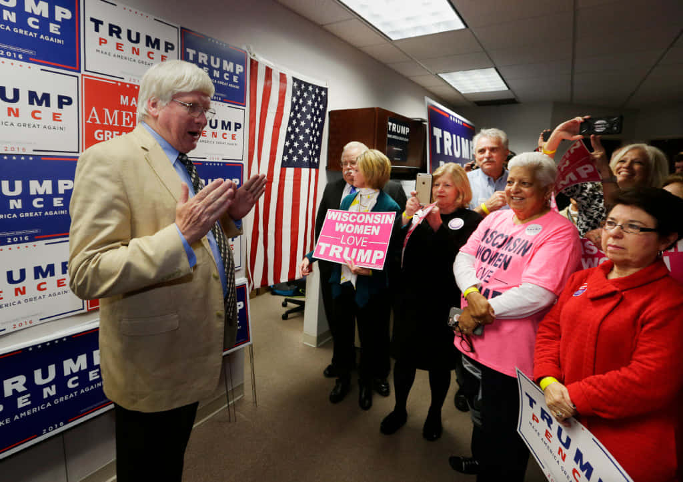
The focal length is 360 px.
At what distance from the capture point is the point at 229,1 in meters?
2.35

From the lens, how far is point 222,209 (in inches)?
42.1

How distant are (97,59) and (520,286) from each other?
210 cm

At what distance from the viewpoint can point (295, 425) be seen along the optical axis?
93.0 inches

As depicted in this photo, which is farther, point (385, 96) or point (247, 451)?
point (385, 96)

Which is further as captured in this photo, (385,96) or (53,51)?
(385,96)

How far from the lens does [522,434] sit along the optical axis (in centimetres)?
133

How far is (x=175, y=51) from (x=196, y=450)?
2303mm

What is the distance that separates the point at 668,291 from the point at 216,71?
2.39 meters

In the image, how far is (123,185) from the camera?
1.00 m

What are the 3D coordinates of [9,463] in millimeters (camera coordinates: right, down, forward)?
(-1422, 953, 1523)

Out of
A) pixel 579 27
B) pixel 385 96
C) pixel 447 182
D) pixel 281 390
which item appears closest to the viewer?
pixel 447 182

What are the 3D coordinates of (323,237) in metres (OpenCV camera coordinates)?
(-0.12, -0.02, 2.37)

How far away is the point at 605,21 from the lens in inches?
123

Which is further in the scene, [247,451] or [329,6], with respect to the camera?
[329,6]

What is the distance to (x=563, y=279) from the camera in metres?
1.35

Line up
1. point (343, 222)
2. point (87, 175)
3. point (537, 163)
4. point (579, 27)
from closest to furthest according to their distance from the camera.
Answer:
point (87, 175), point (537, 163), point (343, 222), point (579, 27)

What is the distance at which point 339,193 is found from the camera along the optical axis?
2.58m

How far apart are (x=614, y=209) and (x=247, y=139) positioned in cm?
216

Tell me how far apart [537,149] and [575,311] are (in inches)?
62.2

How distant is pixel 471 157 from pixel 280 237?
8.87 ft

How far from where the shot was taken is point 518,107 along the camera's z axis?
6.97 m

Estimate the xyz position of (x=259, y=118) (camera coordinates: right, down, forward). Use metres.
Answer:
(-0.61, -0.91, 2.64)
